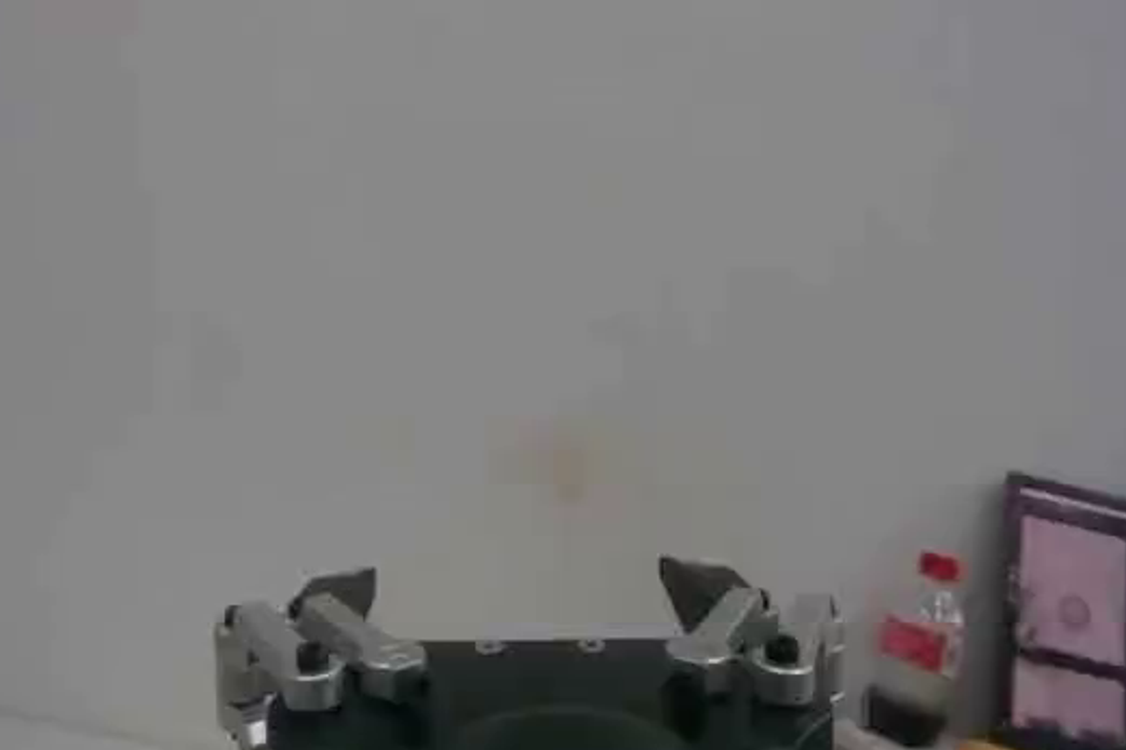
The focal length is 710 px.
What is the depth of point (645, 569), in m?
0.632
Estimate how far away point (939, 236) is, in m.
0.650
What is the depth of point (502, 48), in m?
0.612
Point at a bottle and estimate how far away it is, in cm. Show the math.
Position in the image: (923, 625)
Endpoints: (896, 740), (941, 553)
Size in the image = √((941 - 896)² + (740 - 553)²) = 192 px
True size ≈ 16.5 cm
Distance from the camera = focal length × true size / size in the image = 710 × 16.5 / 192 = 61.0 cm
